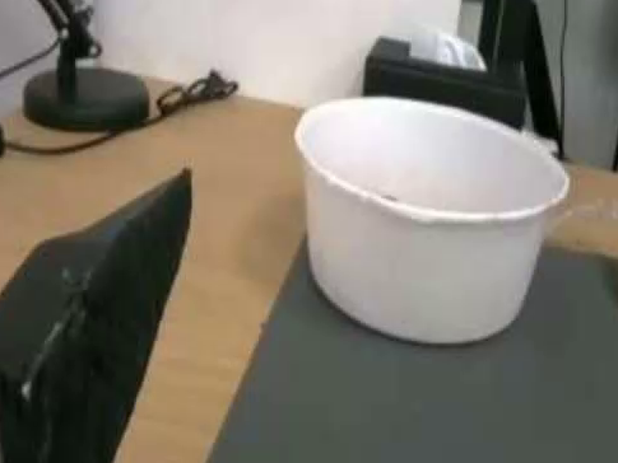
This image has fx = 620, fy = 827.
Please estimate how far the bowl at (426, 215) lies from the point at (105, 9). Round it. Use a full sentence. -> The point at (105, 9) lies at a distance from the bowl at (426, 215) of about 70 cm.
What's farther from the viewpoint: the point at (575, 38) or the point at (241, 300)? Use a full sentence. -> Seen from the camera, of the point at (575, 38) and the point at (241, 300) the further one is the point at (575, 38).
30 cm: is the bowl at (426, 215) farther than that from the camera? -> yes
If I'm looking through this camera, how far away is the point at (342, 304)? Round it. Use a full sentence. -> From where the picture was taken, the point at (342, 304) is about 49 cm away.
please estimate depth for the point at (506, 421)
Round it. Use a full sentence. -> The distance between the lens and the point at (506, 421) is 41 cm.
